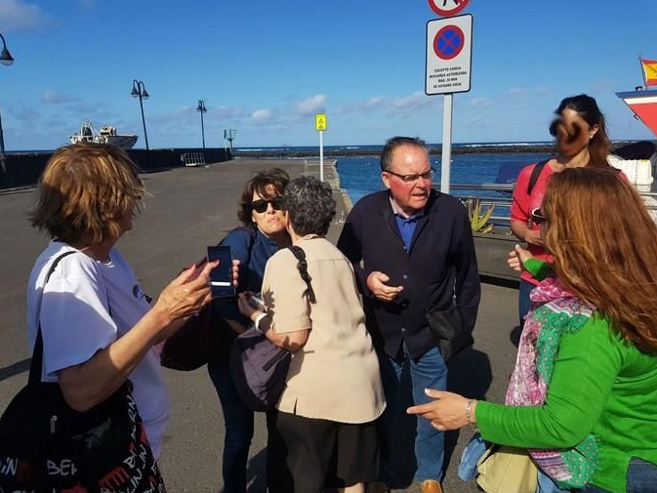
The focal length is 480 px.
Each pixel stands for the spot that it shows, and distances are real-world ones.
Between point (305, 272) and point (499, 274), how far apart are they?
217 inches

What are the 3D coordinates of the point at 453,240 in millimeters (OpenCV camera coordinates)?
(741, -34, 2841)

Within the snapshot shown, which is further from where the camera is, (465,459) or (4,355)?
(4,355)

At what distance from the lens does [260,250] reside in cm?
269

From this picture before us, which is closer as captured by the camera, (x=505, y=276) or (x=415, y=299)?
(x=415, y=299)

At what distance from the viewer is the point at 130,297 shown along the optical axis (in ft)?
5.71

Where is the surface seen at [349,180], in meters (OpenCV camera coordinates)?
(1.74, -5.37, 38.88)

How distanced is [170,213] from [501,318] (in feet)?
37.3

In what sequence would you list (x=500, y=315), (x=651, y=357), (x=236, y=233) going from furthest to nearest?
(x=500, y=315), (x=236, y=233), (x=651, y=357)

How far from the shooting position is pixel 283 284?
6.67ft

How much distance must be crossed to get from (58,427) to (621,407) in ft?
5.59

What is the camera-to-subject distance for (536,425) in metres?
1.49

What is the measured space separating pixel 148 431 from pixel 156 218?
41.5 ft

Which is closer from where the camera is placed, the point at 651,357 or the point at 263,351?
the point at 651,357

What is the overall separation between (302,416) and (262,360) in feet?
1.02

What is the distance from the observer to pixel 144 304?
6.11ft

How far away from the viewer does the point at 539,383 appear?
158 cm

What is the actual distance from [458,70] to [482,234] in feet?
10.7

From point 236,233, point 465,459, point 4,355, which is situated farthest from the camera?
point 4,355

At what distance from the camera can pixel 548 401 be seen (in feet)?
4.84

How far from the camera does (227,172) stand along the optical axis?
35.0 metres

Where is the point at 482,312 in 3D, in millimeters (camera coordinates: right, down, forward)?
(1935, 833, 6007)

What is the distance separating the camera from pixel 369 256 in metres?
2.91
